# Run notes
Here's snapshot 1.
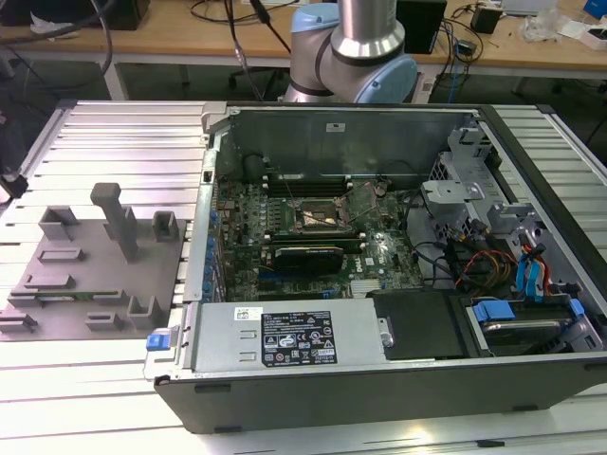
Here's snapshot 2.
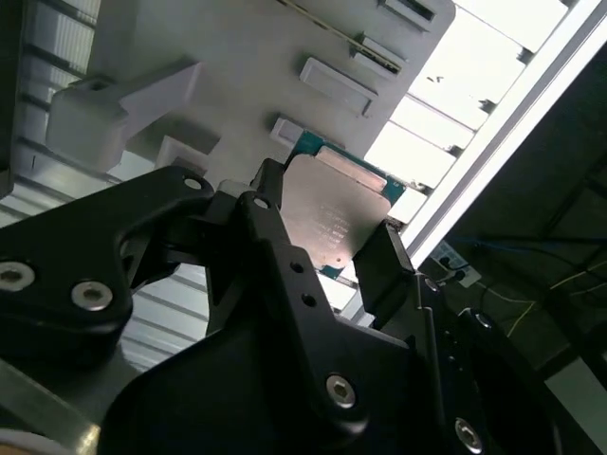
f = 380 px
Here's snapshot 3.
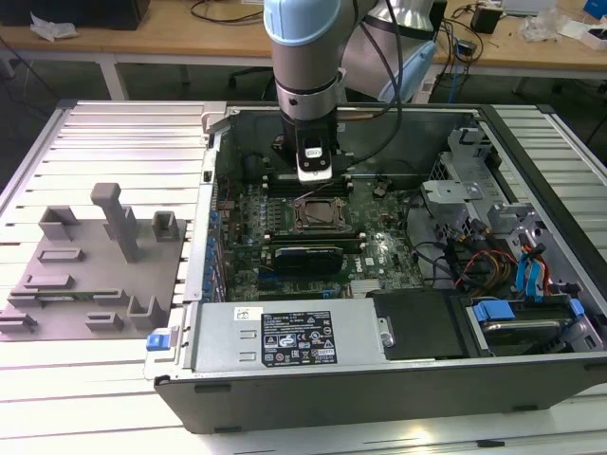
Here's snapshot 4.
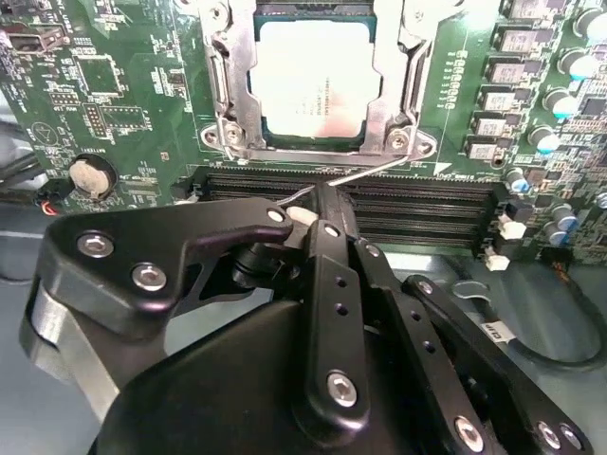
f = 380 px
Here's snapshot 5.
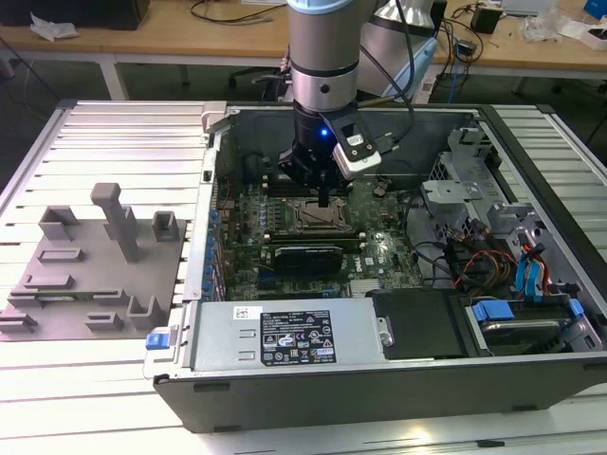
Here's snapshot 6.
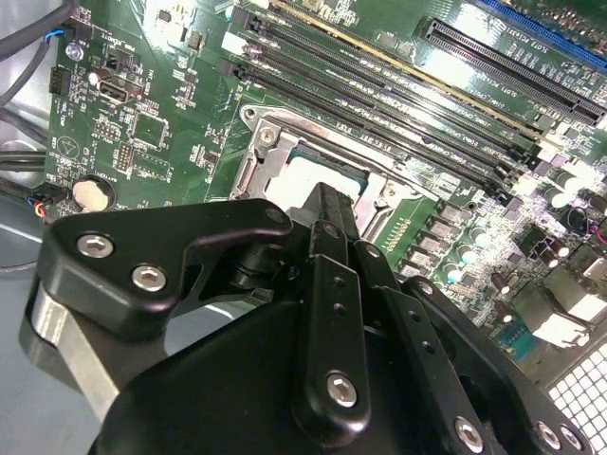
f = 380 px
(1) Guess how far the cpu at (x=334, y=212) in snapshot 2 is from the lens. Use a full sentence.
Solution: From the lens, the cpu at (x=334, y=212) in snapshot 2 is about 14.4 centimeters away.
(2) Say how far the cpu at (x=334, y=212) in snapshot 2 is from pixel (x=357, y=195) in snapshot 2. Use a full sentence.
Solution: The cpu at (x=334, y=212) in snapshot 2 and pixel (x=357, y=195) in snapshot 2 are 1.1 centimeters apart.
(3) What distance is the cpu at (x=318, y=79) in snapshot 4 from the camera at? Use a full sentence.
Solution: The z-distance from the camera to the cpu at (x=318, y=79) in snapshot 4 is 14.1 centimeters.
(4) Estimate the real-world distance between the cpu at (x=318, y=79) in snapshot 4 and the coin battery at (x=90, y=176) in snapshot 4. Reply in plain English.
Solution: Straight-line distance, the cpu at (x=318, y=79) in snapshot 4 to the coin battery at (x=90, y=176) in snapshot 4: 12.6 centimeters.
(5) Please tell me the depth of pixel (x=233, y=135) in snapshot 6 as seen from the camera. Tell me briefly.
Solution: The scene depth at pixel (x=233, y=135) in snapshot 6 is 19.4 centimeters.
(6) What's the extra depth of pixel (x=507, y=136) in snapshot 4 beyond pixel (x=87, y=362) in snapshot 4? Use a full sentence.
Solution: Pixel (x=507, y=136) in snapshot 4 is farther from the camera than pixel (x=87, y=362) in snapshot 4 by 8.9 centimeters.
